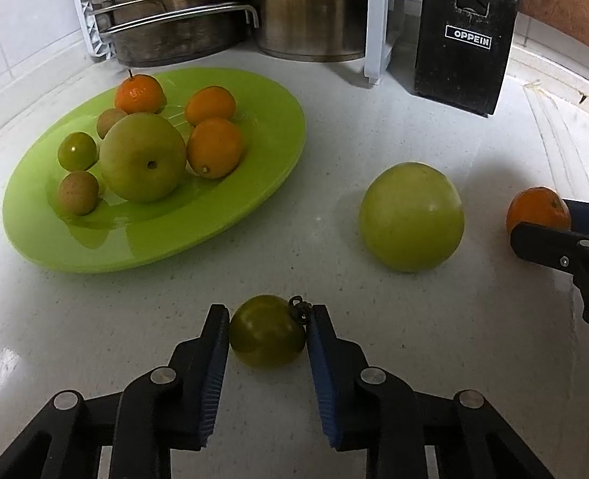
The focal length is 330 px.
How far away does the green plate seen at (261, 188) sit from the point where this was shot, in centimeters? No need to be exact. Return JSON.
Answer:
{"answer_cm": 16}
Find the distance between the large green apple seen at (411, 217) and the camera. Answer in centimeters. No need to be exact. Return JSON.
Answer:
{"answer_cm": 13}
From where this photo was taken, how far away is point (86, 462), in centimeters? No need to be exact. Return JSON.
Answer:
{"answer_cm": 5}
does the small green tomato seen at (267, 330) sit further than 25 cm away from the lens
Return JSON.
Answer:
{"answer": false}
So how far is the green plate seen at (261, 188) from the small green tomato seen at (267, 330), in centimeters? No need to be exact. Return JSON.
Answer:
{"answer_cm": 8}
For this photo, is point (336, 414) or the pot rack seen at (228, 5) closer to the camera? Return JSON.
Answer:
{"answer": "point (336, 414)"}
